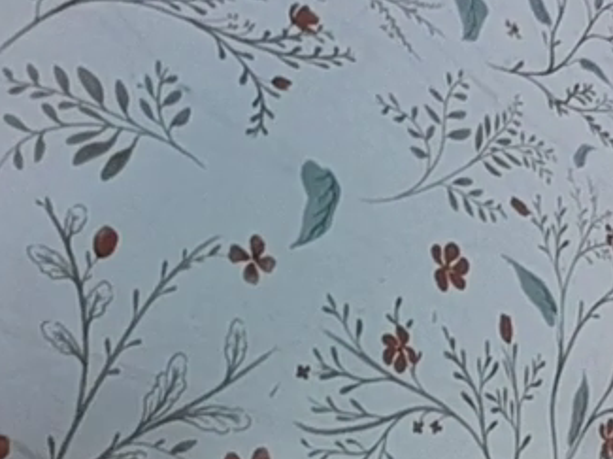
Question: Please tell me the depth of the surface at x=138, y=380 as seen from the camera. Use meters.
Answer: 0.140 m.

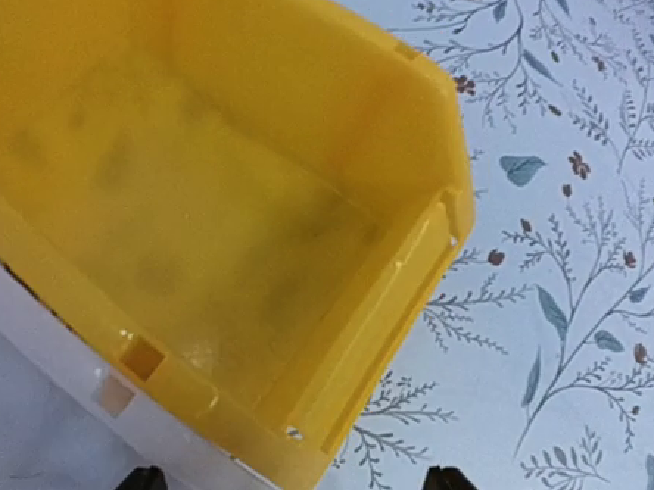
Question: Please tell me the depth of the surface at x=505, y=267 as seen from the camera. Use meters.
Answer: 0.222 m.

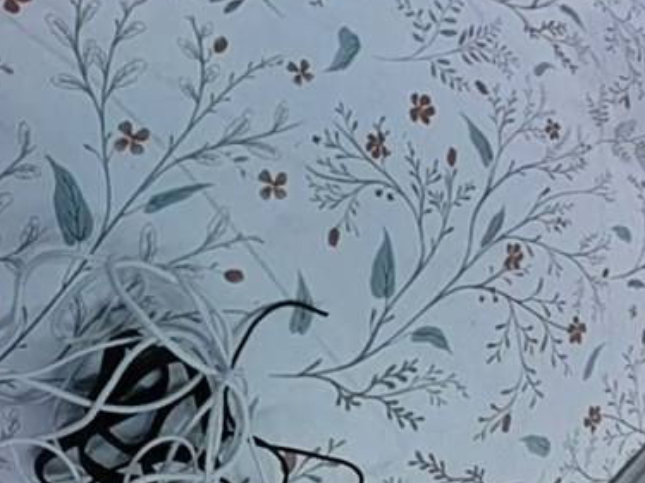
Question: Please tell me the depth of the surface at x=269, y=61 as seen from the camera. Use meters.
Answer: 0.250 m.

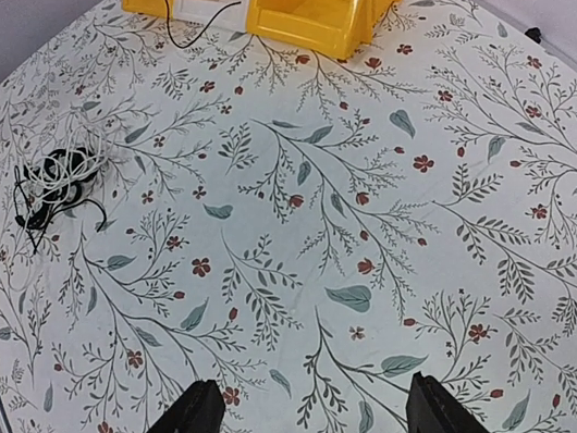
Question: Please tell me the depth of the surface at x=473, y=291 as seen from the camera. Use meters.
Answer: 0.243 m.

